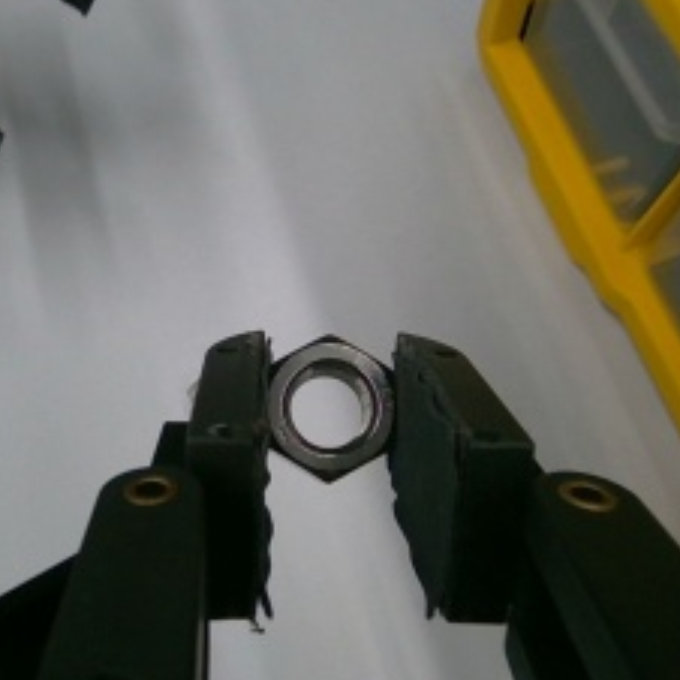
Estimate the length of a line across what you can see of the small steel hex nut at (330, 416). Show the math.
Real size ≈ 2.3 cm
Edge pixels: (330, 338), (330, 479)
Size in pixels = 479 − 338 = 141 px
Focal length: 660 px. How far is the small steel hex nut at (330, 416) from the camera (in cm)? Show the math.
Distance = focal length × real size / size in pixels = 660 × 2.3 / 141 = 10.8 cm
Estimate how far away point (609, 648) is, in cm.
5.1
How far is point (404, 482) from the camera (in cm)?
9.4
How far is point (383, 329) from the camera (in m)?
0.30
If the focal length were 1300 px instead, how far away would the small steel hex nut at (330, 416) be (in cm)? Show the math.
Distance = focal length × real size / size in pixels = 1300 × 2.3 / 141 = 21.2 cm
